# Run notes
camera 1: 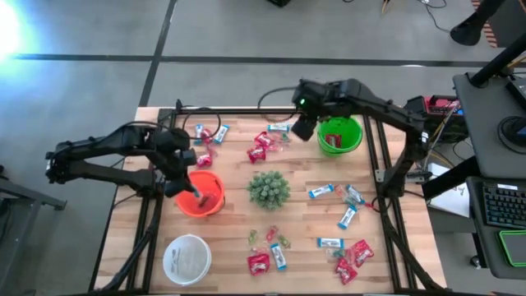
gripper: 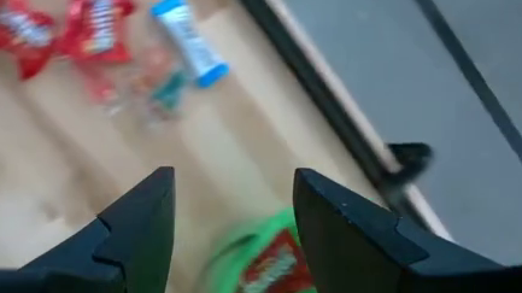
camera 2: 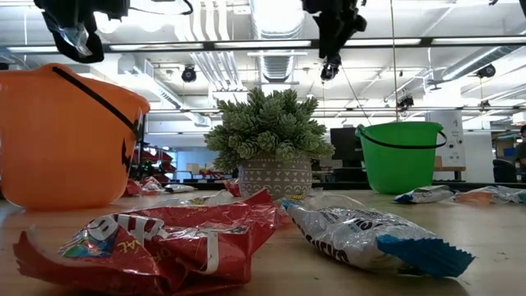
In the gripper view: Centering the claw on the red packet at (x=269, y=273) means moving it 4.9 cm right and 21.6 cm down.
